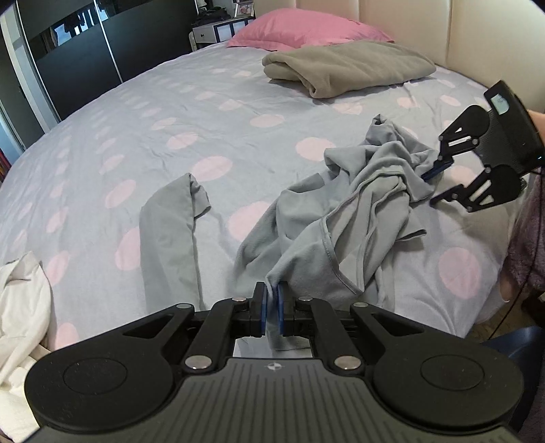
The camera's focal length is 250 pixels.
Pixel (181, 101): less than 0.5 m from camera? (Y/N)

N

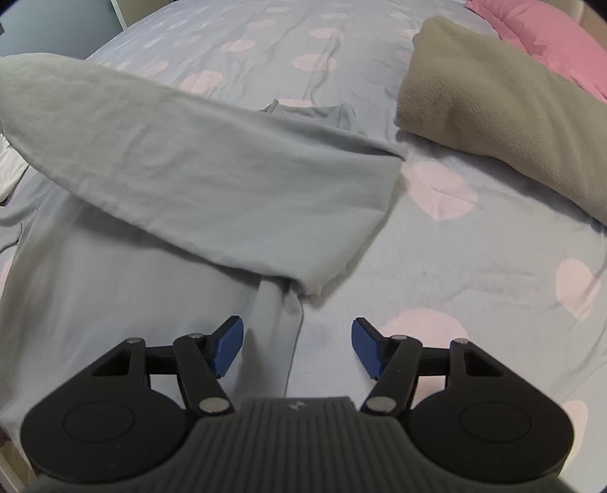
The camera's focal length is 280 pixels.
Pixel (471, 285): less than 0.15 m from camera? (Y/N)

N

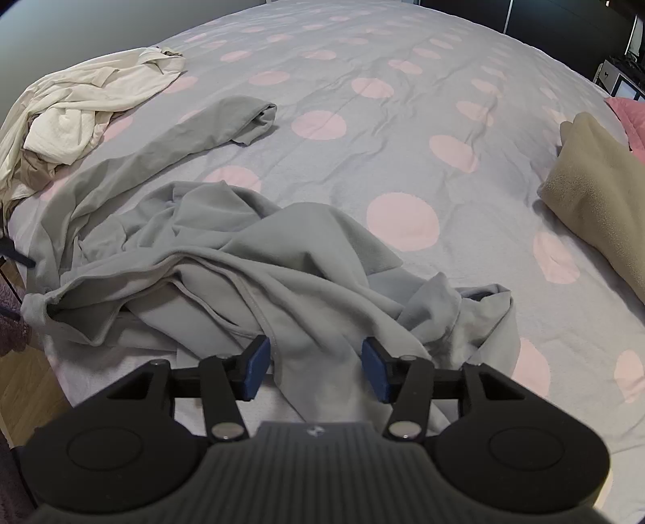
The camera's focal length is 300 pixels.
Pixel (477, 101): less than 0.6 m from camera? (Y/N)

Y

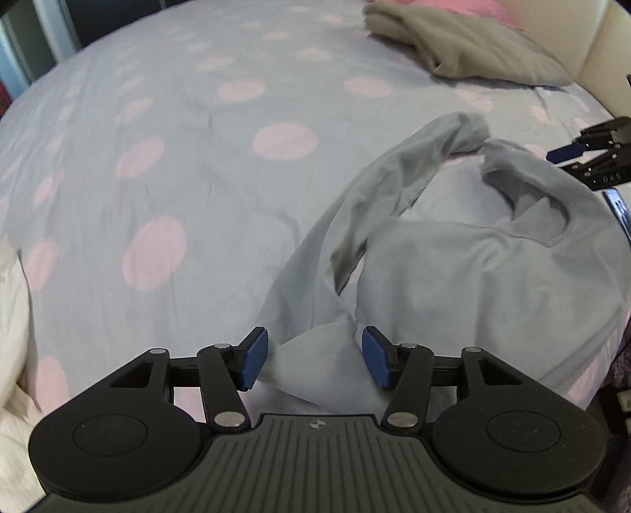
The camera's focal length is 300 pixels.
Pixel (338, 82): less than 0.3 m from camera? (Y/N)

N

